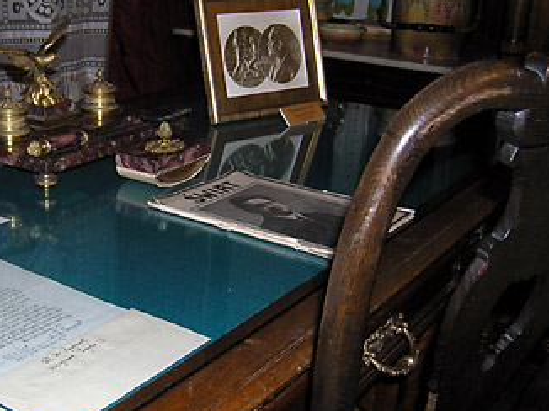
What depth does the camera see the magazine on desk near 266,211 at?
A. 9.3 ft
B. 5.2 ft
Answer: B.
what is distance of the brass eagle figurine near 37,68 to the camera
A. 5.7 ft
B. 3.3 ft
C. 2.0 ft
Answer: A.
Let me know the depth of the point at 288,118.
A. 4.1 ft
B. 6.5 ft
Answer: B.
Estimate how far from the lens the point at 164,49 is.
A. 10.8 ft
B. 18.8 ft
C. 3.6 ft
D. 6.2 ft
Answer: A.
